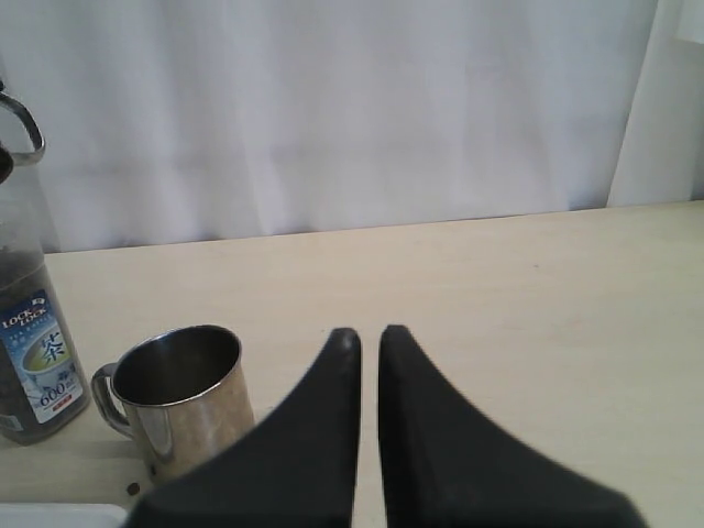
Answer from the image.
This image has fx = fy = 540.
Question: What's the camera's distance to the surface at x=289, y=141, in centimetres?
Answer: Estimated at 66 centimetres.

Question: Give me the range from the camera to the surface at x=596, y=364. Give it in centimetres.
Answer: The surface at x=596, y=364 sits about 44 centimetres away.

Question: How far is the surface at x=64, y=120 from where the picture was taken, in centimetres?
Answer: That's 66 centimetres.

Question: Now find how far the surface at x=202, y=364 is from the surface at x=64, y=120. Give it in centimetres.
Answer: It's about 42 centimetres.

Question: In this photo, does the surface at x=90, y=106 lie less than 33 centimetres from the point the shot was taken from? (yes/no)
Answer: no

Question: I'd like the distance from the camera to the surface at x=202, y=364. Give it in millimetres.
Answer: I'd say 398 millimetres.

